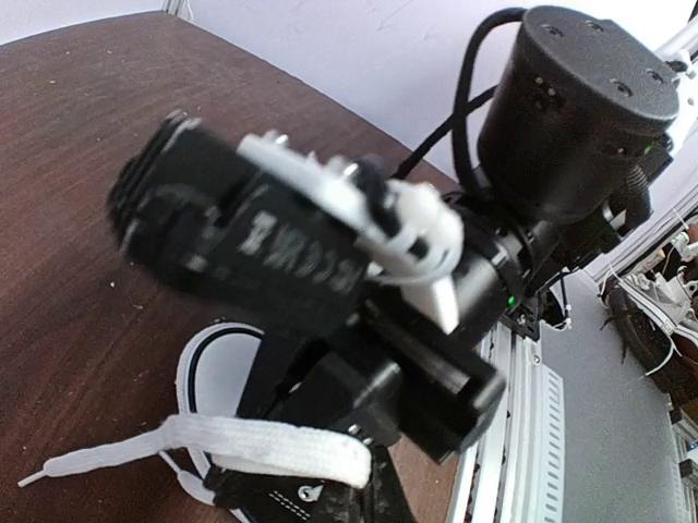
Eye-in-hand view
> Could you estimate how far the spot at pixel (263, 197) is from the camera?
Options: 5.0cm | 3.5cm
5.0cm
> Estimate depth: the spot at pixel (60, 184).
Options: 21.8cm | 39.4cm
21.8cm
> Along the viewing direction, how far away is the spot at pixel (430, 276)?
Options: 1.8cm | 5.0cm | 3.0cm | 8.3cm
8.3cm
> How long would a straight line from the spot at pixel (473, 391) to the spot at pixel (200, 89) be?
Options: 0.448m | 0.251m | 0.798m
0.448m
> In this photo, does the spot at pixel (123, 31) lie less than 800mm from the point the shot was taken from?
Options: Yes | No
Yes
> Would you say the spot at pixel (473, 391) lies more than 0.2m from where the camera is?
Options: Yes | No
No
